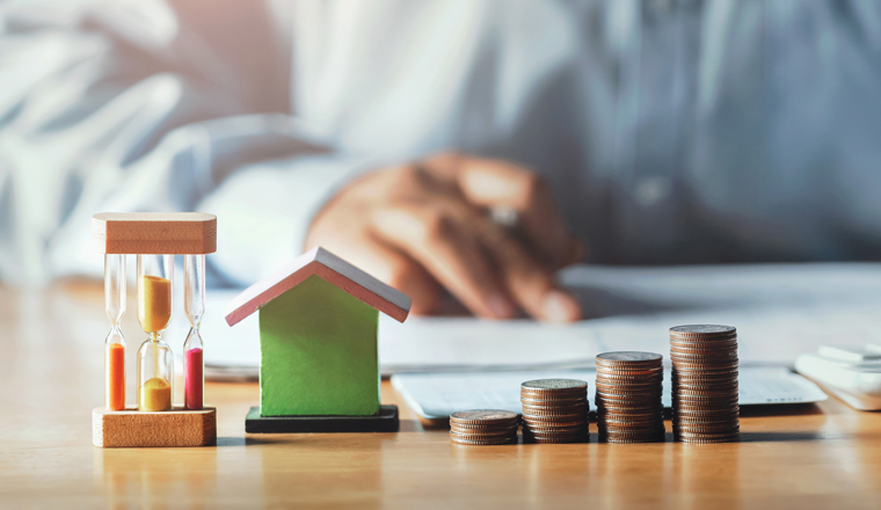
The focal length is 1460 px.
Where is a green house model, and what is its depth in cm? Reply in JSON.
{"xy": [319, 336], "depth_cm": 54.9}
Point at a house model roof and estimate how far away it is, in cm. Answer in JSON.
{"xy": [326, 272], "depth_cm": 53.9}
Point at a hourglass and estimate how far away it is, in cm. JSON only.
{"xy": [154, 323], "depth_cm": 52.8}
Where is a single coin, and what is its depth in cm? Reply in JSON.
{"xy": [483, 416], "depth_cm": 53.0}
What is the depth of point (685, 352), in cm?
51.8
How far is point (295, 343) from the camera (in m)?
0.55
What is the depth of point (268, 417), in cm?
54.8
